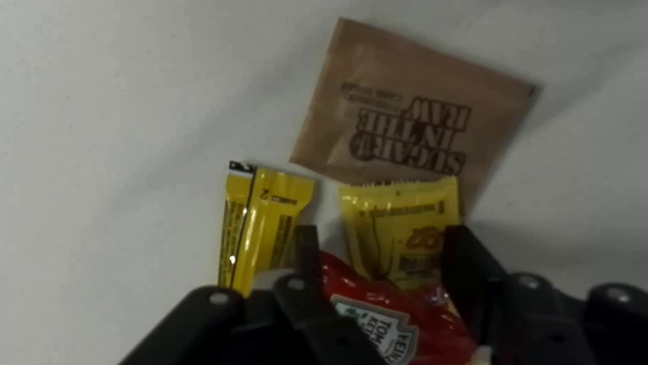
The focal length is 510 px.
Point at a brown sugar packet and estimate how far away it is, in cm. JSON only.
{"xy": [413, 106], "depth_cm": 16.2}
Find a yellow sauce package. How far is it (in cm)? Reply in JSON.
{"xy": [400, 218], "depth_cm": 17.2}
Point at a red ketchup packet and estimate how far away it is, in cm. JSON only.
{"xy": [434, 340], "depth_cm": 18.0}
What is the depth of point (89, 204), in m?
0.190
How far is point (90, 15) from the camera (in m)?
0.165
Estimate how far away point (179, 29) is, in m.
0.164
